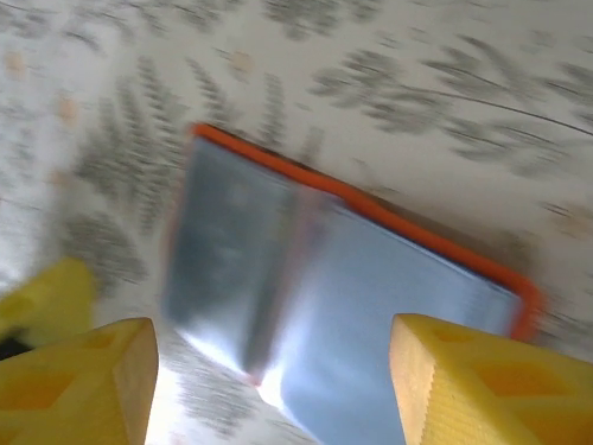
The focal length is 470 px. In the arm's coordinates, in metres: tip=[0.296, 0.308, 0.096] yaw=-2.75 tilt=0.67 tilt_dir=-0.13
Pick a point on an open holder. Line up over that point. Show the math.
Open holder: at (336, 281)
Spot straight below the gripper: (396, 244)
Gap right in the image ~ -0.023 m
Gap up in the image ~ -0.017 m
Image right, in the arm's axes = (cos(yaw), sin(yaw)) = (cos(-2.75), sin(-2.75)) = (-0.924, -0.382)
Image up, in the arm's axes = (-sin(yaw), cos(yaw)) = (0.382, -0.924)
Move = gap right * image right + gap up * image up = -0.023 * (-0.924, -0.382) + (-0.017) * (0.382, -0.924) = (0.015, 0.024) m
Goal = tip + move = (0.296, 0.308) + (0.015, 0.024) = (0.311, 0.332) m
Distance to move = sqrt(0.015**2 + 0.024**2) = 0.028 m
Lined up to begin with (within 0.02 m)? 0.028 >= 0.02, so no
